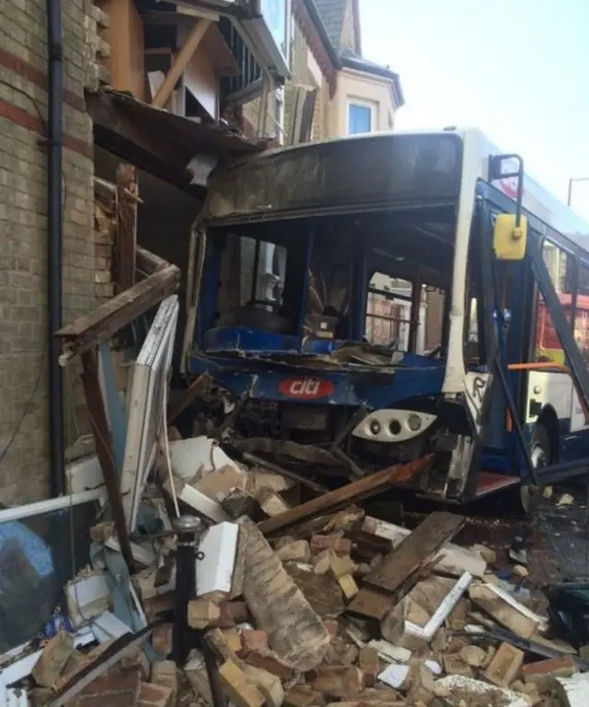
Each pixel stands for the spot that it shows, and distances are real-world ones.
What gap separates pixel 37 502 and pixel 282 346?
7.10 ft

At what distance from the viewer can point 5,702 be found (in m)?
2.96

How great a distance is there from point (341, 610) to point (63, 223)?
2.99 metres

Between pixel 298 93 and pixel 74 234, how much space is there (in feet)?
11.8

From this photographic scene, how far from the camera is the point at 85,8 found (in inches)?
183

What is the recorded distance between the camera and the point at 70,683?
3.03 metres

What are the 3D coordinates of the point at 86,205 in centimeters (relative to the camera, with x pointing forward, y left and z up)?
(461, 146, 104)

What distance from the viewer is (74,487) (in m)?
4.21

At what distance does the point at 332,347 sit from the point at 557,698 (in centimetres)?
276

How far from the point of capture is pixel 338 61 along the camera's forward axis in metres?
15.9

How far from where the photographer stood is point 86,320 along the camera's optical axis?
3207 mm

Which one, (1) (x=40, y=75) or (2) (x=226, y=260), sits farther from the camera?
(2) (x=226, y=260)

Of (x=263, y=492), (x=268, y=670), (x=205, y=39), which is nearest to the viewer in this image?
(x=268, y=670)

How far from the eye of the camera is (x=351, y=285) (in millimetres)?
5535

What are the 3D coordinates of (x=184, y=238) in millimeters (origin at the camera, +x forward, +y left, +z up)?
(7148, 1201, 1251)

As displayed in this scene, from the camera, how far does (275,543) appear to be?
4.18 m

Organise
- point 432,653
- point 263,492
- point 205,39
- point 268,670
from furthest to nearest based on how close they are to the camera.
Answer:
point 205,39 > point 263,492 > point 432,653 > point 268,670

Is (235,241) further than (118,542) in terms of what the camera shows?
Yes

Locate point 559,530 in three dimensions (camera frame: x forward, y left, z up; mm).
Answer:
(6238, -2521, -1688)

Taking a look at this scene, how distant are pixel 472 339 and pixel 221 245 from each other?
2.34m

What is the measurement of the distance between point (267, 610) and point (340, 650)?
0.46 m

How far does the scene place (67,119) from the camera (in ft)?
14.4

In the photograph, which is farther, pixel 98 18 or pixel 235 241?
pixel 235 241
